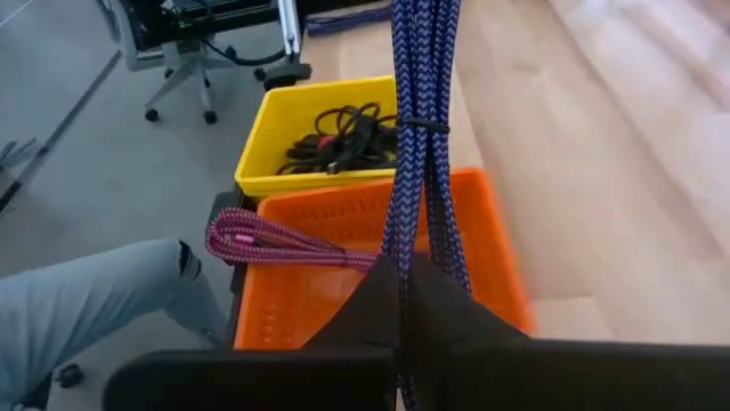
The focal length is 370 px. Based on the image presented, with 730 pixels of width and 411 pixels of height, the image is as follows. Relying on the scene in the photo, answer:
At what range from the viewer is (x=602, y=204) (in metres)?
0.289

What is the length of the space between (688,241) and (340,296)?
25.1 cm

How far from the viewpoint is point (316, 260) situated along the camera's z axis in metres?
0.249

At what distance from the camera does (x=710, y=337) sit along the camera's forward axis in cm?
22.3

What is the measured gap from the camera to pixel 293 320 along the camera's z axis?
26.4 cm

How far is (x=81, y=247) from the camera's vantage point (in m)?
1.558

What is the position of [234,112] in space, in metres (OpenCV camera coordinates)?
(-0.677, -0.509, 1.962)

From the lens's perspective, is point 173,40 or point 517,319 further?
point 173,40

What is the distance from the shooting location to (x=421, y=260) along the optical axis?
9.9 cm

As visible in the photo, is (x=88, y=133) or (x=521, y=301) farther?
(x=88, y=133)

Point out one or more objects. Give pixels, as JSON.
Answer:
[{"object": "orange bin", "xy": [342, 299]}, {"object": "blue cable", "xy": [420, 126]}]

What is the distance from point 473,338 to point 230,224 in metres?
0.192

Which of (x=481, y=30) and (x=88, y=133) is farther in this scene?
(x=88, y=133)

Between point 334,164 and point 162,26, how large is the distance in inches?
21.40

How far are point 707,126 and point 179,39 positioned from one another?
714 mm

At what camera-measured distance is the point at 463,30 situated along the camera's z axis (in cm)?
47.5

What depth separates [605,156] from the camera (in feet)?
1.037

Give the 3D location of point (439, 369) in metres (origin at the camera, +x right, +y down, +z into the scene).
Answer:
(0.014, 0.029, 0.066)
